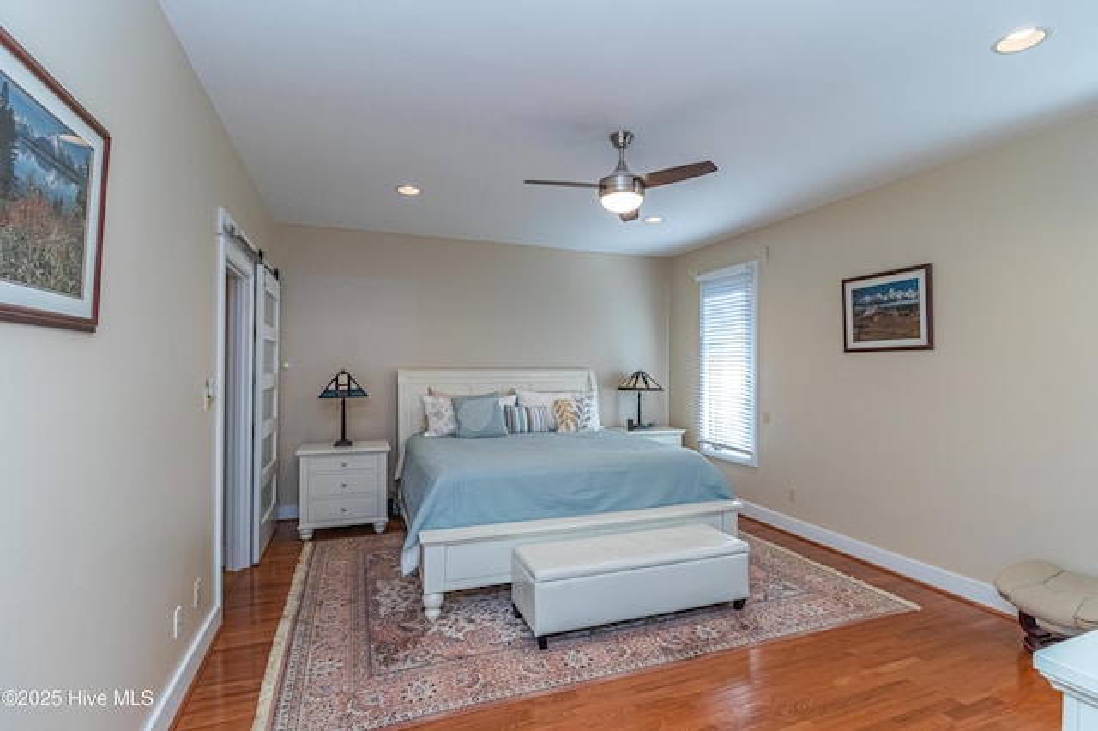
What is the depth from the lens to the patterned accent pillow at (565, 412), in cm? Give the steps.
Opposite edges: (565, 396), (565, 432)
True size across the line of sight: about 33.6 cm
Size in the image = 432 - 396 = 36 px
Focal length: about 530 px
Depth = focal length * true size / size in the image = 530 * 33.6 / 36 = 494.7 cm
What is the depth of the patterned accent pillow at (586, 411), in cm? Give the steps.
Opposite edges: (585, 392), (590, 430)
True size across the line of sight: about 36.8 cm
Size in the image = sqrt((590 - 585)^2 + (430 - 392)^2) = 38 px
Depth = focal length * true size / size in the image = 530 * 36.8 / 38 = 513.3 cm
